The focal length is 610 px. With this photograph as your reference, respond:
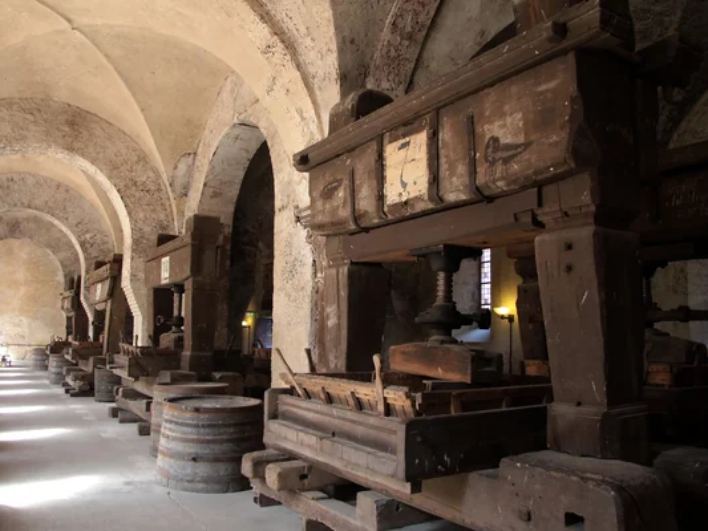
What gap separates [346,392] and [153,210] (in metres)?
9.80

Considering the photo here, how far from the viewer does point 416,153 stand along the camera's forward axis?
3441mm

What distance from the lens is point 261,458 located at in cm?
371

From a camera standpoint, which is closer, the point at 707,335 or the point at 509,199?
the point at 509,199

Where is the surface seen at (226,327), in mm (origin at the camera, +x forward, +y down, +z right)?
(11368, 1157, -2392)

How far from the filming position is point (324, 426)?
3.23 m

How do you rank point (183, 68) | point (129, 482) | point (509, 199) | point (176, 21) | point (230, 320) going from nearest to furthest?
point (509, 199) < point (129, 482) < point (176, 21) < point (183, 68) < point (230, 320)

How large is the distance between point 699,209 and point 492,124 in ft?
7.01

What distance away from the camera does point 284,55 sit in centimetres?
597

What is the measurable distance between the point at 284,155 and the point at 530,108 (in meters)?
4.98

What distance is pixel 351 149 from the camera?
4.01m

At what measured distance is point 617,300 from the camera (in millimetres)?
2647

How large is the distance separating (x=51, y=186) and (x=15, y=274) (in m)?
10.1

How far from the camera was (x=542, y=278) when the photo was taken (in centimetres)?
284

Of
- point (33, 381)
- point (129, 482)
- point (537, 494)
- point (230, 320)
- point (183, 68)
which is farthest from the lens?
point (33, 381)

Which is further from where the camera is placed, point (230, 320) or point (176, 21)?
point (230, 320)

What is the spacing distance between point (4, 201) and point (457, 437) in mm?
18842

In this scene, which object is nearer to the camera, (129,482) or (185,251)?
(129,482)

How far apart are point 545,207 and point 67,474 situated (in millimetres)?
5025

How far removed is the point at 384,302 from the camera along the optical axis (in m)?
4.44

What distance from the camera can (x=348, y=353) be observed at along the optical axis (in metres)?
4.23

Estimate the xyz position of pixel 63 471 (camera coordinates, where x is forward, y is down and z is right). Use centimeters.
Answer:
(572, 196, -276)

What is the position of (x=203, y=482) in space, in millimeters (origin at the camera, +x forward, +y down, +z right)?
(5030, 1803, -1247)
